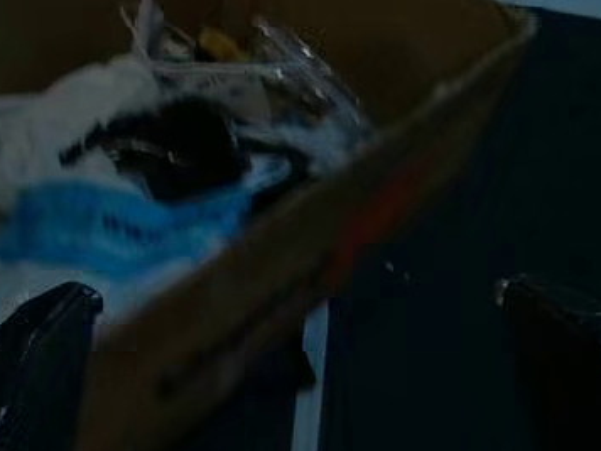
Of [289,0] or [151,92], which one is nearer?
[151,92]

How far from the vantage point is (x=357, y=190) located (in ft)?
1.270

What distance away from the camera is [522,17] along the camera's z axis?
48.6 cm

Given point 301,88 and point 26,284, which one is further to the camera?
point 301,88

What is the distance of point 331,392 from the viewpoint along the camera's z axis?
0.884m

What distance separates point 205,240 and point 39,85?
256 mm

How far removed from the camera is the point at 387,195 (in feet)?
1.449

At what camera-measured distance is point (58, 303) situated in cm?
9.8

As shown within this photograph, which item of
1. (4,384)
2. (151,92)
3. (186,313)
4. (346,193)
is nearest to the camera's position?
(4,384)

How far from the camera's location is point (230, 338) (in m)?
0.381

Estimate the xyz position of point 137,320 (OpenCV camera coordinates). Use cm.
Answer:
(-6.3, 3.7, 26.9)

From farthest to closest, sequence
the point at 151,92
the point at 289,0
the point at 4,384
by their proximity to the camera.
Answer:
the point at 289,0 > the point at 151,92 > the point at 4,384

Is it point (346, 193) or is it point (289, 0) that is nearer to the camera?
point (346, 193)

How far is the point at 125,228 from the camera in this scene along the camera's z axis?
0.388 metres

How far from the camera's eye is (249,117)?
1.491 feet

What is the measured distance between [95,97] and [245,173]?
13.7 centimetres

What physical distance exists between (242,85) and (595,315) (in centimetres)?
38.9

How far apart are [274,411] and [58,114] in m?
0.519

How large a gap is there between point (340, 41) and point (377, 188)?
22.4 cm

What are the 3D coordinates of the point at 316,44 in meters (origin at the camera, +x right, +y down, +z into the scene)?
(0.014, -0.158, 0.611)

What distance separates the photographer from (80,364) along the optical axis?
4.04 inches

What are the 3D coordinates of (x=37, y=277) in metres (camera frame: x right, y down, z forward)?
(-0.139, 0.028, 0.360)

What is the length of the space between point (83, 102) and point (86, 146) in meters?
0.044
